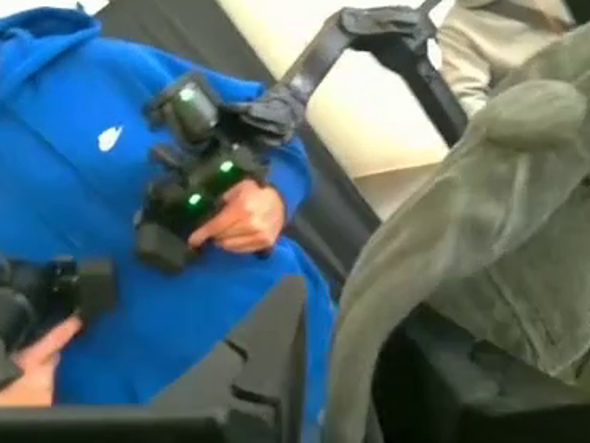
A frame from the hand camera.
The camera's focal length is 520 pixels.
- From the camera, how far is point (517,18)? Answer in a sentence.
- The depth of point (517,18) is 1467 mm.
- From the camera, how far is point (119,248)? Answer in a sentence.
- The depth of point (119,248) is 686 mm.
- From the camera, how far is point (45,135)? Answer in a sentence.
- The depth of point (45,135) is 667 mm.
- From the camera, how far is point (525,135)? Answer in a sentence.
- The depth of point (525,135) is 88 mm.
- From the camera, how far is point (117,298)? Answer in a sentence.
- The depth of point (117,298) is 602 mm.
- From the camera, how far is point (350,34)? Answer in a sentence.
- The depth of point (350,34) is 769 mm.
